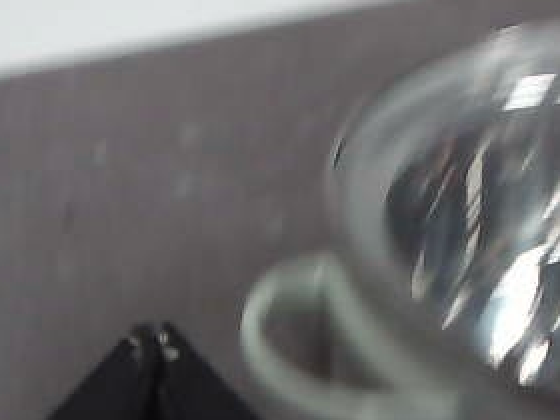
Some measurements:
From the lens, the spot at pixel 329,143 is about 610 millimeters away.
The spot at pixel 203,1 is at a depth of 797 millimeters.
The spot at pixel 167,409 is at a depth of 105 millimeters.
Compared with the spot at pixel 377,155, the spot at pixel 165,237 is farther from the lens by 199 millimeters.
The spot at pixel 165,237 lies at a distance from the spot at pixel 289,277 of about 251 millimeters.
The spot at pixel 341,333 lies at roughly 272 millimeters from the camera.
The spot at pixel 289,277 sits 289 millimeters from the camera.
